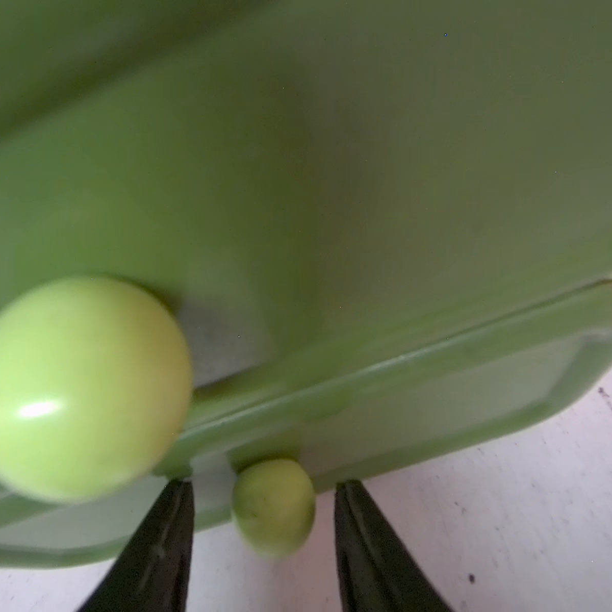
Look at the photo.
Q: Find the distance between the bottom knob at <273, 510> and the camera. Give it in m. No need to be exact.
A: 0.09 m
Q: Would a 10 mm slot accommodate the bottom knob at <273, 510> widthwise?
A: Nope
